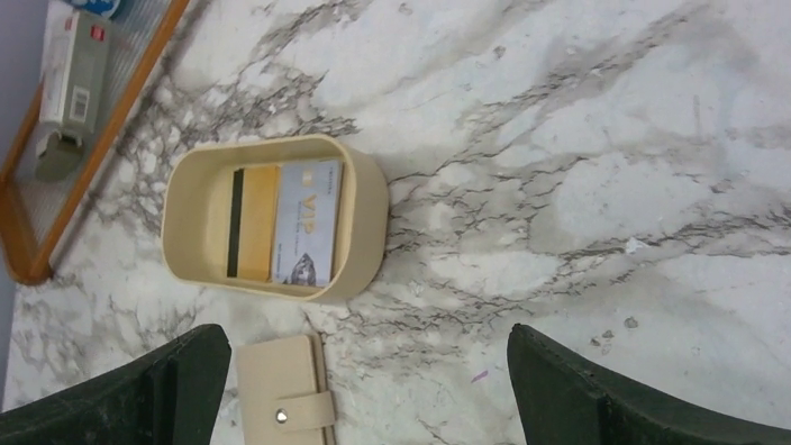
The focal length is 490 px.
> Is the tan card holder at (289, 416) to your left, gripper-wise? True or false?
True
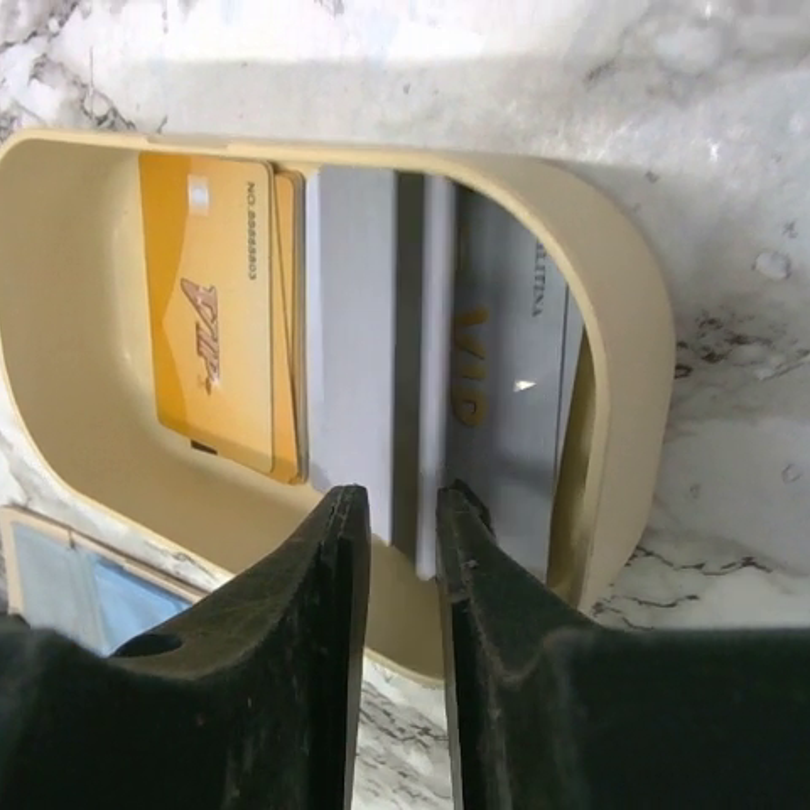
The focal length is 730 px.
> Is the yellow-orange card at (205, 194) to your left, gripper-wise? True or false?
True
